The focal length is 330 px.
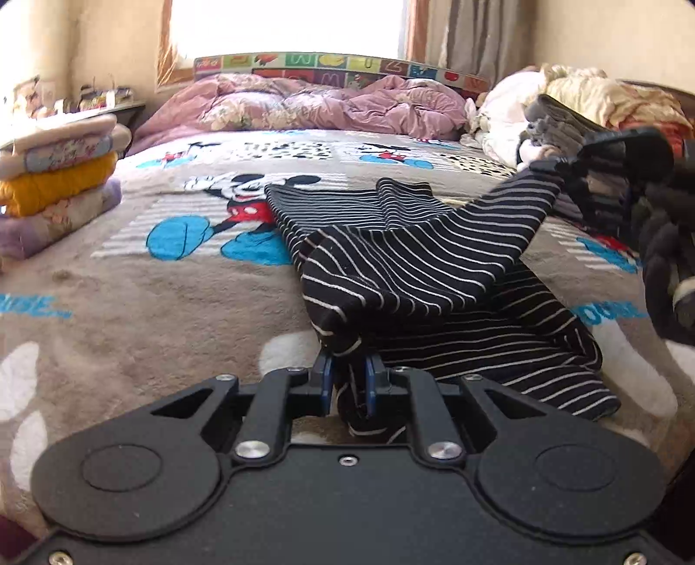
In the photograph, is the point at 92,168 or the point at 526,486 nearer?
the point at 526,486

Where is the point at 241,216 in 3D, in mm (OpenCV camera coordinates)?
(-132, -77, 376)

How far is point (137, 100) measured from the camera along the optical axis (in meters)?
1.40

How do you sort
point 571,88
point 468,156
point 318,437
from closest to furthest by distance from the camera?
1. point 318,437
2. point 571,88
3. point 468,156

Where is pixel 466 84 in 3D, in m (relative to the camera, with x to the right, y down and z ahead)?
(0.687, -1.145, 1.559)

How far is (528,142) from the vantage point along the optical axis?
0.58 metres

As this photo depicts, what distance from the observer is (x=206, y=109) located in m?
1.25

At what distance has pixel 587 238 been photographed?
17.46 inches

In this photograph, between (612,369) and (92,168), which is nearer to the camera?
(612,369)

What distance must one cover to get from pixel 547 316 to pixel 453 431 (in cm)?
19.5

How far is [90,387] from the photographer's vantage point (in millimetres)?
143

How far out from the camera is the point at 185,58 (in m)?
1.37

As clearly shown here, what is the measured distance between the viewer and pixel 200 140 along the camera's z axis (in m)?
0.99

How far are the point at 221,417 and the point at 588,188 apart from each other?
0.29 metres

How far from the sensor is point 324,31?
143.9cm

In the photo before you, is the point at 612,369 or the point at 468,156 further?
the point at 468,156

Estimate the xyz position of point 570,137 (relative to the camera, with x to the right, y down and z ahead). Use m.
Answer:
(0.416, -0.269, 0.462)

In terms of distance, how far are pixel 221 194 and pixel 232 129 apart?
0.99 meters

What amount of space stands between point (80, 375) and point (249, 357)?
0.396 feet

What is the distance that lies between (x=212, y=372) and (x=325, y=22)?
1.97 metres

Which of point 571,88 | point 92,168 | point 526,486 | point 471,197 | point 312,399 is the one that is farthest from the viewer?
point 571,88

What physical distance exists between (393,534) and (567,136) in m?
0.66

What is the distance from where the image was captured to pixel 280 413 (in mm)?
73
